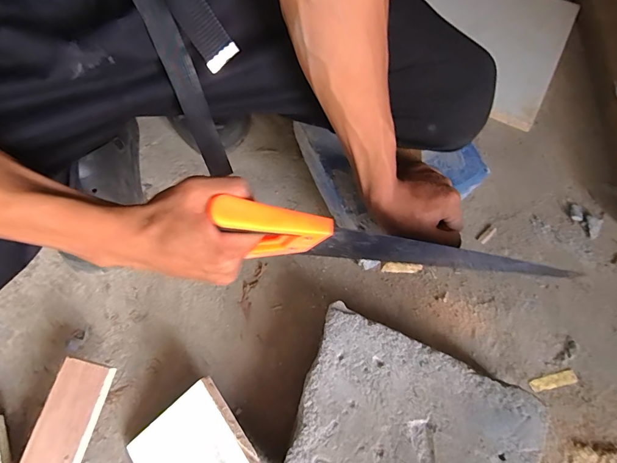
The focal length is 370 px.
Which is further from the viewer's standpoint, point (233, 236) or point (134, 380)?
point (134, 380)

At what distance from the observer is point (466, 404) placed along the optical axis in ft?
1.282

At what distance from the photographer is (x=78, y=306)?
521 mm

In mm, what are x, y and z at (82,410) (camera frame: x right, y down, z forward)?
(-255, 203, 421)

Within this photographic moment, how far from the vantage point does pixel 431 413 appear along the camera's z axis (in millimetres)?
389

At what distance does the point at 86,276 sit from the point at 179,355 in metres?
0.182

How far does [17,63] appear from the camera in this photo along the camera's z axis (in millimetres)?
293

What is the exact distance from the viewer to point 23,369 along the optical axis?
0.496 metres

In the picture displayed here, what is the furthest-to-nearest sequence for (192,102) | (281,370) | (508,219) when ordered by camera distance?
(508,219) → (281,370) → (192,102)

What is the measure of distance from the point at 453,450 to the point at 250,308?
0.286m

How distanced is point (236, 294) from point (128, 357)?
0.161 metres

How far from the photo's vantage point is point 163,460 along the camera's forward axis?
42.0cm

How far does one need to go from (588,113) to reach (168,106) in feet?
2.086

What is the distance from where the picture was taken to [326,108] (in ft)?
1.088

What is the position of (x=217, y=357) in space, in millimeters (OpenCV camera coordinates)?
(-119, 165, 488)

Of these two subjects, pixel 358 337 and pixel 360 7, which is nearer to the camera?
pixel 360 7

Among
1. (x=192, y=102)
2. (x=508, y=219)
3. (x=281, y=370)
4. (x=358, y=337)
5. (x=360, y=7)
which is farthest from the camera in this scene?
(x=508, y=219)

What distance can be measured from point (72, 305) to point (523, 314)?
614 mm

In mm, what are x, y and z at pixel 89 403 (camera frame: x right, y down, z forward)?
(-249, 196, 425)

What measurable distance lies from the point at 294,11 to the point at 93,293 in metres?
0.462

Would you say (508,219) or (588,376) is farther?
(508,219)

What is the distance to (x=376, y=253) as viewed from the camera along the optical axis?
0.374 meters

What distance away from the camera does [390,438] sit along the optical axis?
14.99 inches
